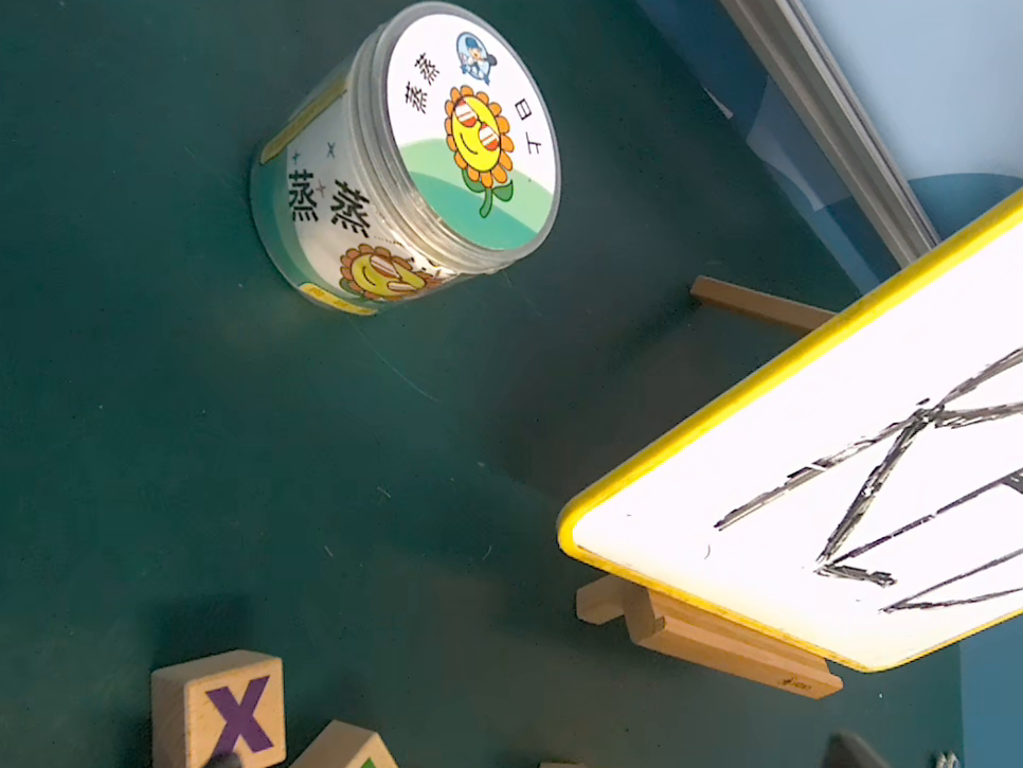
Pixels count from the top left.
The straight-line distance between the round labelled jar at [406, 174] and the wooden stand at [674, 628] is 21.8 centimeters.
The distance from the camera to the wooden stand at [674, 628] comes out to 31.5 centimeters.
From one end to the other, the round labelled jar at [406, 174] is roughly 11.2 centimeters.
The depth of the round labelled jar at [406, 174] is 21.2 centimeters.
